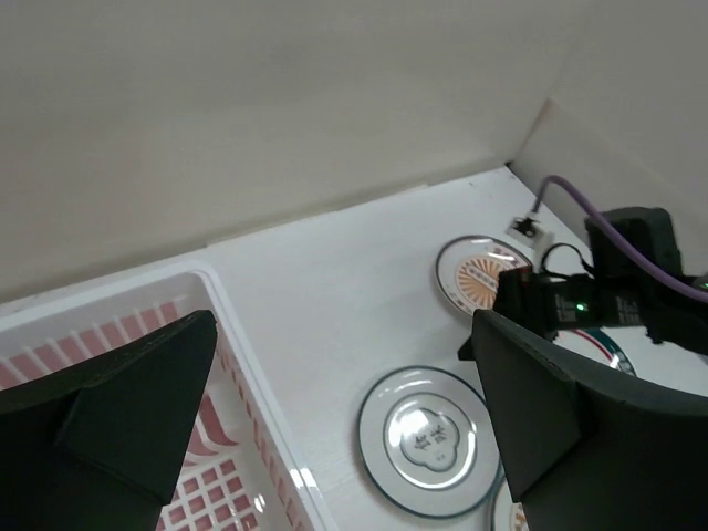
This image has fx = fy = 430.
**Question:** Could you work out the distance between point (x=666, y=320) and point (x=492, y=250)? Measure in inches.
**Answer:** 14.5 in

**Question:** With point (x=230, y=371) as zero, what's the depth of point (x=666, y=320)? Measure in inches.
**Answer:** -3.3 in

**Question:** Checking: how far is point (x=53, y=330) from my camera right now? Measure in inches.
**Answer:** 16.2 in

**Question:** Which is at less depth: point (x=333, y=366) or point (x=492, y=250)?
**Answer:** point (x=333, y=366)

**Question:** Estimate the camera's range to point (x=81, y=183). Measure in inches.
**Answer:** 19.6 in

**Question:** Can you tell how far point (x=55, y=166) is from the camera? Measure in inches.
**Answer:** 18.4 in

